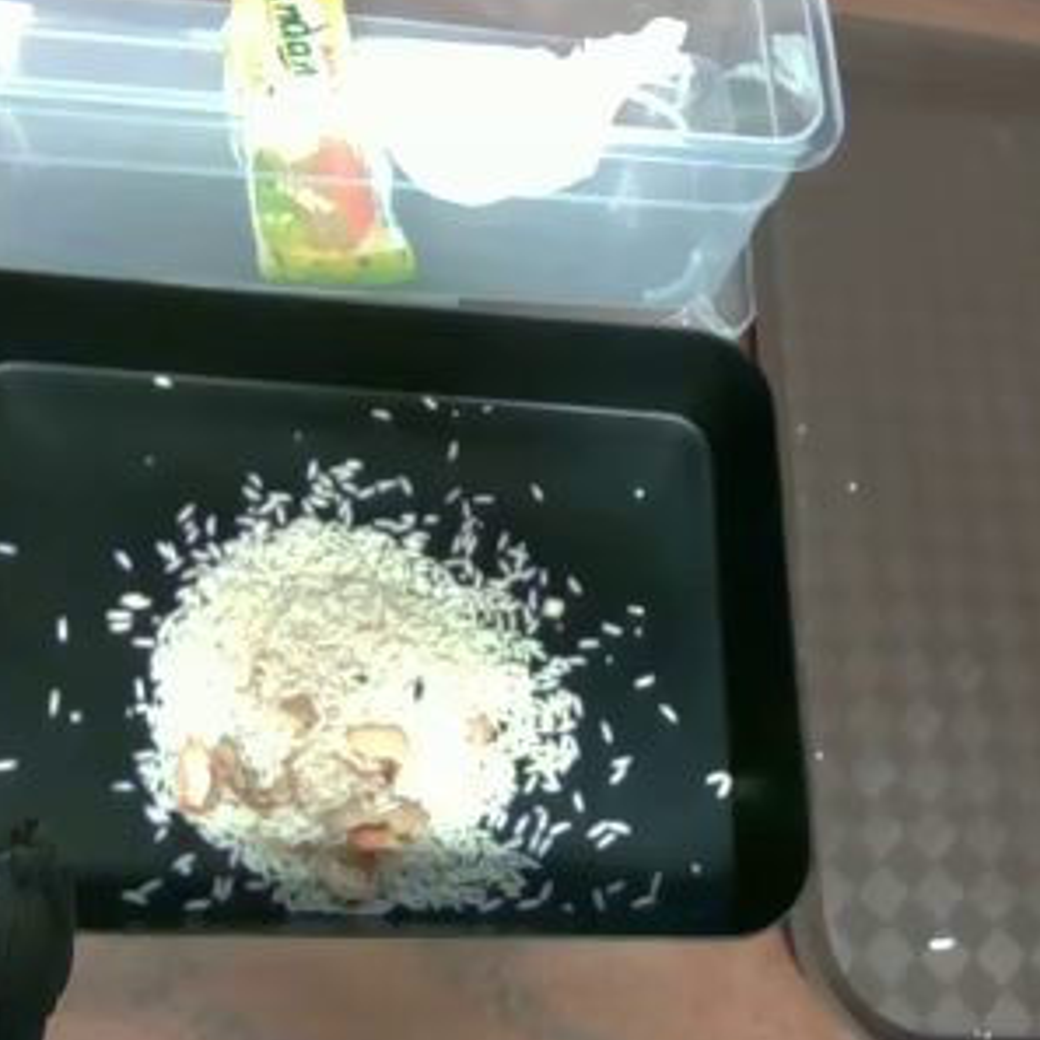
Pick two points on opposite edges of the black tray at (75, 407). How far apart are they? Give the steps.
Actual size ≈ 18.8 cm
Edge pixels: (264, 929), (278, 299)
Size in pixels = √((278 - 264)² + (929 - 299)²) = 630 px
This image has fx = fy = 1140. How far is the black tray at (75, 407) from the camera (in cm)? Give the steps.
Distance from the camera = focal length · actual size / size in pixels = 1140 · 18.8 / 630 = 34.0 cm
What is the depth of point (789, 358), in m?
0.421
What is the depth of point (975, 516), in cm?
40.7
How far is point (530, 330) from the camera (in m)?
0.372
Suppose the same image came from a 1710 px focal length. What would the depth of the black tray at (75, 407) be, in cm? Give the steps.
Distance from the camera = focal length · actual size / size in pixels = 1710 · 18.8 / 630 = 51.0 cm
